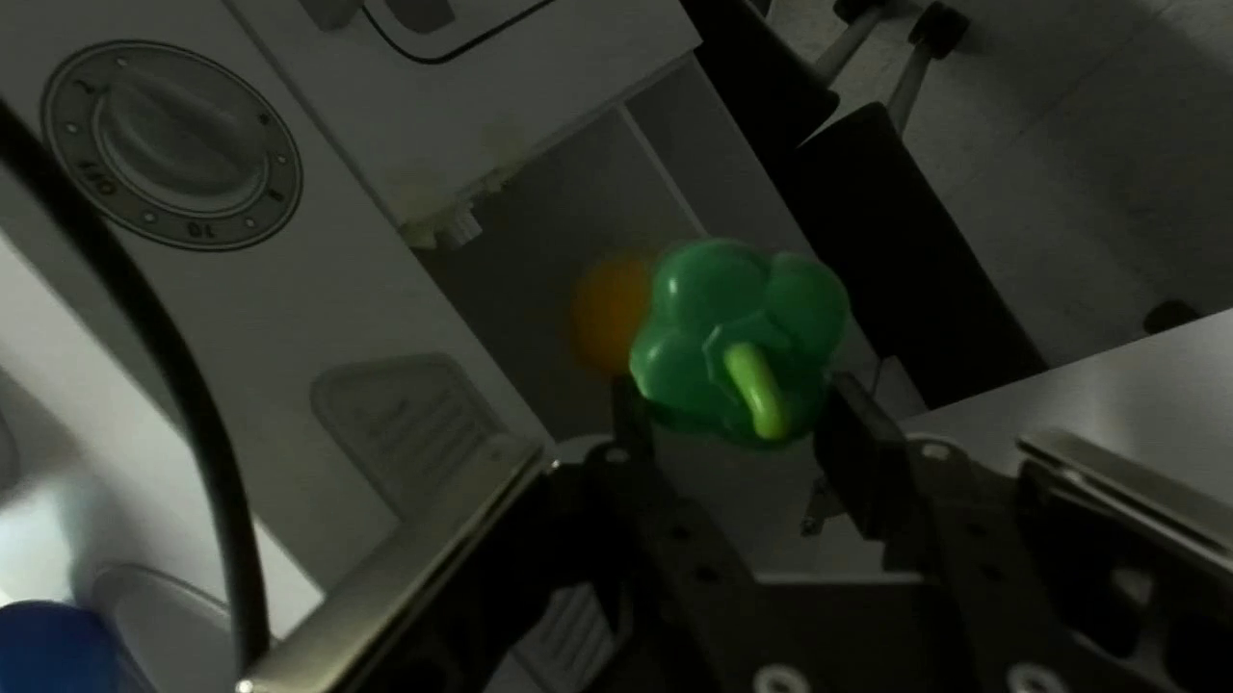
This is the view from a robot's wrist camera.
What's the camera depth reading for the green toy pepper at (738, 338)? 5.8 inches
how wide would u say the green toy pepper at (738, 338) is 1.6 inches
